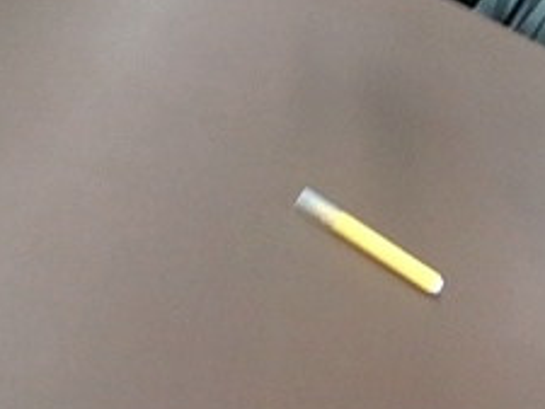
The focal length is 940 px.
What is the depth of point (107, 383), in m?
0.53
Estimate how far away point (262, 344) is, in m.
0.61
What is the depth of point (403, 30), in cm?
121.9
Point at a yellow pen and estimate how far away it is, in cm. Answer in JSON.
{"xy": [354, 231], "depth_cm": 76.1}
